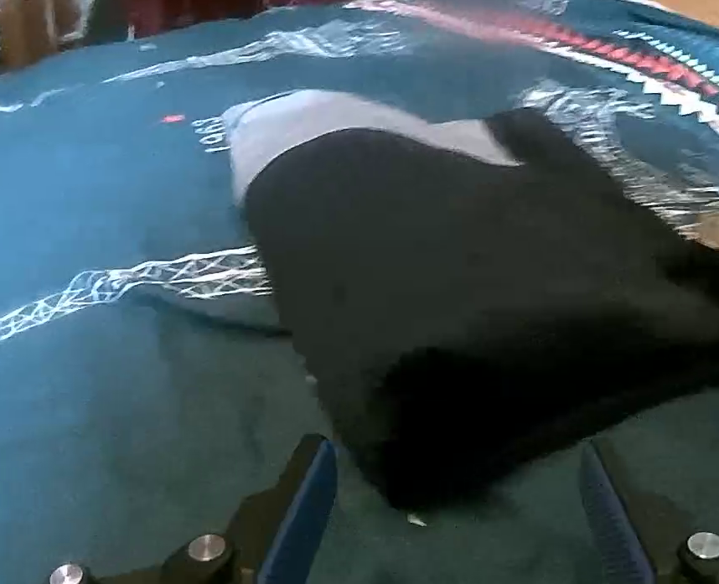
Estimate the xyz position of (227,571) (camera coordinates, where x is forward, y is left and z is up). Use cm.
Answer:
(7.2, 2.3, -4.3)

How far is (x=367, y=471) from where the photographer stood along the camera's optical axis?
0.203 meters

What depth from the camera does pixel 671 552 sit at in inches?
2.50

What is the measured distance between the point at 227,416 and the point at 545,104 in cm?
49.1

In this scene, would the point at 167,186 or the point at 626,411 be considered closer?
the point at 626,411

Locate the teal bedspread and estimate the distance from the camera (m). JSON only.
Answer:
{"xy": [47, 227], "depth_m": 0.379}

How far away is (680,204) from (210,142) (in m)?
0.440

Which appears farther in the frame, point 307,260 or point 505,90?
point 505,90

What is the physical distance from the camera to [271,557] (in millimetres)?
75

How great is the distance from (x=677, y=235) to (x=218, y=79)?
2.040 feet

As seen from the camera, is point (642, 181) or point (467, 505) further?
point (642, 181)

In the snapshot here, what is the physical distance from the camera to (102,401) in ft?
0.781

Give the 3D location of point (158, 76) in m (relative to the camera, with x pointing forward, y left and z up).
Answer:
(0.725, 0.327, 0.333)

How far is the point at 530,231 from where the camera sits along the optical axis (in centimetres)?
29.3

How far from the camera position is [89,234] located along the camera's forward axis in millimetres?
365

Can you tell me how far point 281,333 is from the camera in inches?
10.82

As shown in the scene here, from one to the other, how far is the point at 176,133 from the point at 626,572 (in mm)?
555

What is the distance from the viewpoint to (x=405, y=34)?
86.8 centimetres
